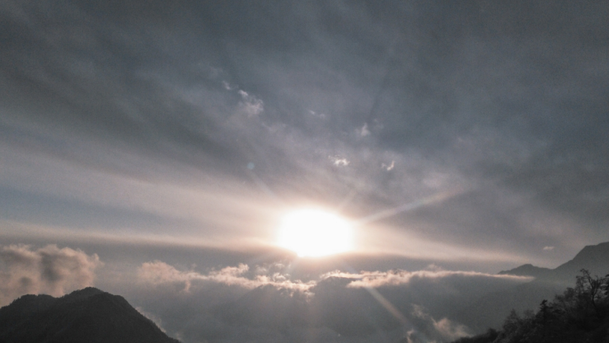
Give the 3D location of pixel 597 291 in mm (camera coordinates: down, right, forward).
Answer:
(15645, 37388, 48929)

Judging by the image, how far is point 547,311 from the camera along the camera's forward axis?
43295 mm

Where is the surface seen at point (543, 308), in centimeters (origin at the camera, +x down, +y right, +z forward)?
(1594, 2719, 4324)

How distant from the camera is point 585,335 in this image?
3596 centimetres

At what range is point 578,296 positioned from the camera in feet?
153

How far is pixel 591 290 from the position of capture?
148 feet

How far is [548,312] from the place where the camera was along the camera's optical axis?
1702 inches

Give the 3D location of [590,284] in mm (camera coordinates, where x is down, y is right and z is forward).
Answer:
(14163, 34863, 46857)

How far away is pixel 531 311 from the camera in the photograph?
5572 centimetres

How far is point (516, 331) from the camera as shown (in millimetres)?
44248

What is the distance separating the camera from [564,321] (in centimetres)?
4155

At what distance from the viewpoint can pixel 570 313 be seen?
43.8m
